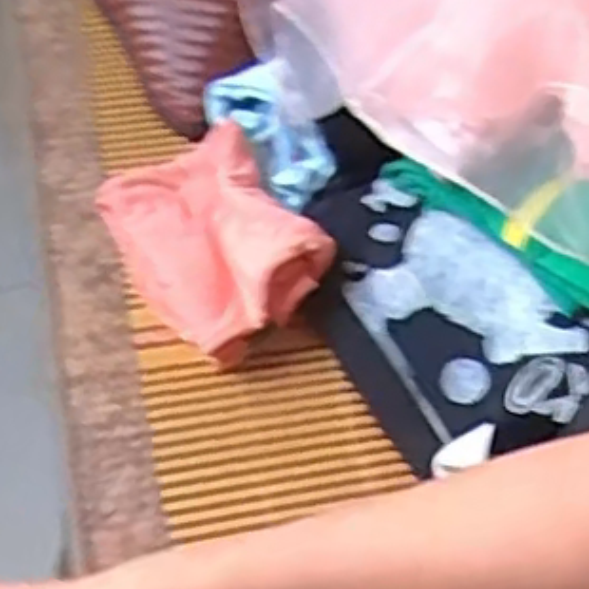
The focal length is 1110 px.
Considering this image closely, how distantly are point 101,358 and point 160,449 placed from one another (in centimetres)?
7.0

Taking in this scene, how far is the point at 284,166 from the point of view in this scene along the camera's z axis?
0.75m

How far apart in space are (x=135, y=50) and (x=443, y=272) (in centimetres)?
28.4

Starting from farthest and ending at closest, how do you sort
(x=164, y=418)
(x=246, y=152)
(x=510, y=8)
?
(x=246, y=152) > (x=164, y=418) > (x=510, y=8)

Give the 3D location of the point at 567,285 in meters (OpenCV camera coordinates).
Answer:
(0.148, -0.005, 0.618)

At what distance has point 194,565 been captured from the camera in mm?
380

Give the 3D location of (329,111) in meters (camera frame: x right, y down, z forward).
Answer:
(0.023, -0.119, 0.719)

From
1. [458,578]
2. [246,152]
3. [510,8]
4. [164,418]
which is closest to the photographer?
[458,578]

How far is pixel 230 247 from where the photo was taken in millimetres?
681

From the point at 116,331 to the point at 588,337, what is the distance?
0.27 meters

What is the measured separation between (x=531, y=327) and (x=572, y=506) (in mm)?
269

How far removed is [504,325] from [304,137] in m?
0.19

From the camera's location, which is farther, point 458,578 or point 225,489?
point 225,489

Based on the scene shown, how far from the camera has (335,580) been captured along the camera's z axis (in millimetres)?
378

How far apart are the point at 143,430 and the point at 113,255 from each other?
0.12m

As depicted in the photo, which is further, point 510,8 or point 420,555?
point 510,8

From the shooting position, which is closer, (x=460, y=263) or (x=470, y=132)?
(x=470, y=132)

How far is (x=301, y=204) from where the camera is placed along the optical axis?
0.72 meters

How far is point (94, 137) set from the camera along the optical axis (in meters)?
0.75

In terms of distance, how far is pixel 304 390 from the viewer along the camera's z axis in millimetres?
664

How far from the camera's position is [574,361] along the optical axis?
1.930ft

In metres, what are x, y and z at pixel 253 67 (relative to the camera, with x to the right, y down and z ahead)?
(-0.027, -0.151, 0.735)

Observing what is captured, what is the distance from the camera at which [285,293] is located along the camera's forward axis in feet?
2.16
